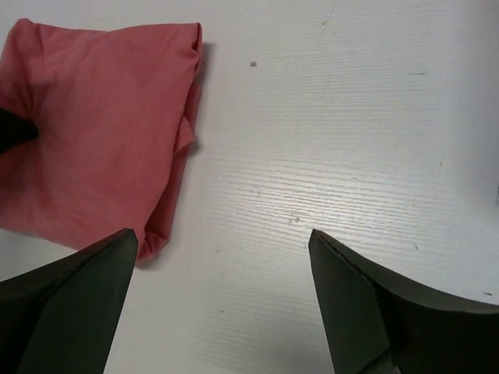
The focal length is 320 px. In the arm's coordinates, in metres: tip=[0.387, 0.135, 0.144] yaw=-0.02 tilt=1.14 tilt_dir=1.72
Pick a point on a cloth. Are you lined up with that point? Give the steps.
Cloth: pixel (109, 98)
Spot straight below the gripper: (282, 255)
Gap right in the image ≈ -0.171 m
Gap up in the image ≈ 0.161 m
Image right, in the arm's axes = (cos(yaw), sin(yaw)) = (cos(-0.02), sin(-0.02)) = (1.000, -0.020)
Image up, in the arm's axes = (-sin(yaw), cos(yaw)) = (0.020, 1.000)
Move = gap right * image right + gap up * image up = -0.171 * (1.000, -0.020) + 0.161 * (0.020, 1.000) = (-0.168, 0.164) m
New position = tip + move = (0.387, 0.135) + (-0.168, 0.164) = (0.219, 0.299) m
Length of the move = sqrt((-0.168)^2 + 0.164^2) = 0.235 m
Lined up (within 0.02 m)? 0.235 >= 0.02, so no
